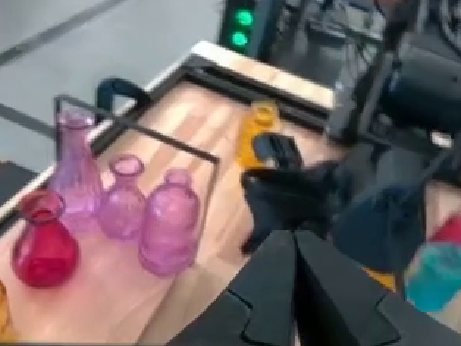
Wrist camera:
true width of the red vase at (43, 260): 5.5 cm
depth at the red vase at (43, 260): 47.7 cm
